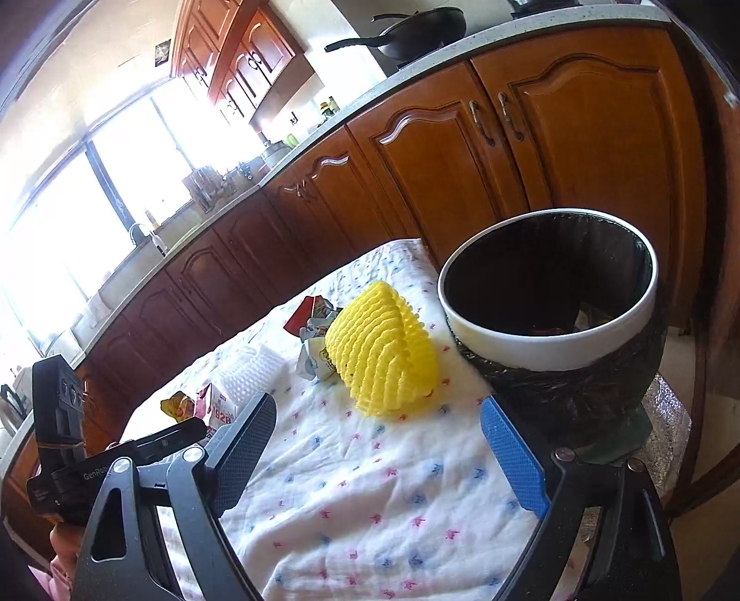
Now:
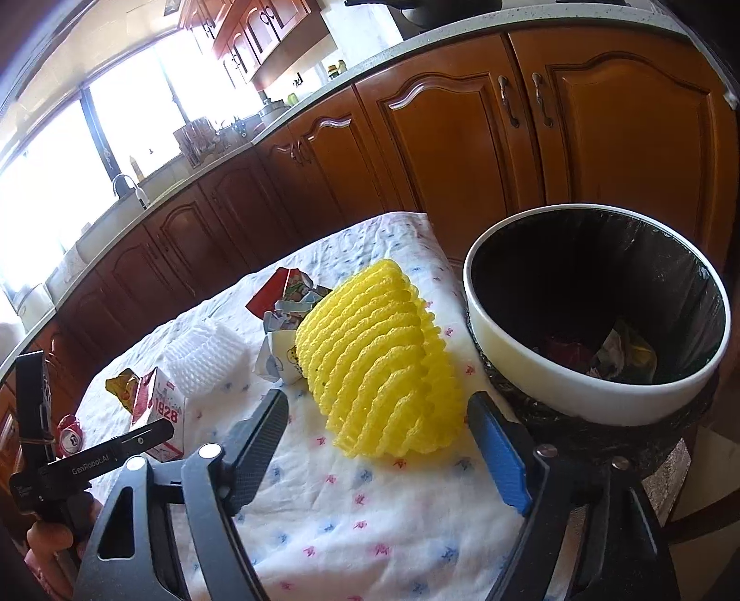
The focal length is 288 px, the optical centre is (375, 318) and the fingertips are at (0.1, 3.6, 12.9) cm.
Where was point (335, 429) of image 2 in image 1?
[356, 397]
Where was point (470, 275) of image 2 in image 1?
[442, 287]
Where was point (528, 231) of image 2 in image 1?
[493, 243]
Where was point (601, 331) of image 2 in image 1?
[573, 313]
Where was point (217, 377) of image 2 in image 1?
[263, 385]
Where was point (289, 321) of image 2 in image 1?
[318, 333]
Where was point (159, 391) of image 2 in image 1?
[215, 401]
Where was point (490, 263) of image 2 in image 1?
[460, 275]
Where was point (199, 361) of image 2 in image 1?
[249, 373]
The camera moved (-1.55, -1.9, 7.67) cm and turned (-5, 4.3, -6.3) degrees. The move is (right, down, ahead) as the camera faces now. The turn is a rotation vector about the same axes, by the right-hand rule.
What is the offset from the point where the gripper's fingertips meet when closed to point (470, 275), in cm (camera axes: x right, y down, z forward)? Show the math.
Match in image 1: (442, 287)
Lens distortion: small
Without the rotation = (442, 287) rotated by (5, -4.3, 6.3) degrees = (425, 268)
Shift in x = 425 - 470 = -45 px
Pixels from centre = 425 - 375 = 50 px
Depth = (focal length × move right - pixels from centre × move ahead) / shift = (288 × (-1.55) - 50 × 7.67) / (-45) = (-446.4 - 383.5) / (-45) = -829.9 / (-45) = 18.4 cm
Right of the camera ≈ 6.3 cm
Down from the camera ≈ -2.9 cm
From the fingertips = (right, down, depth) - fingertips = (6.3, -2.9, 18.4) - (0.1, 3.6, 12.9) = (6.2, -6.5, 5.5) cm
Between the fingers? no
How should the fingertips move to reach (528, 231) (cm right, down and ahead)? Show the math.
Match in image 1: (493, 243)
Lens distortion: too large to triangulate
Depth by eye ≈ 22.3 cm
Right of the camera ≈ 13.7 cm
Down from the camera ≈ -7.8 cm
From the fingertips = (right, down, depth) - fingertips = (13.7, -7.8, 22.3) - (0.1, 3.6, 12.9) = (13.6, -11.4, 9.4) cm
Between the fingers? no
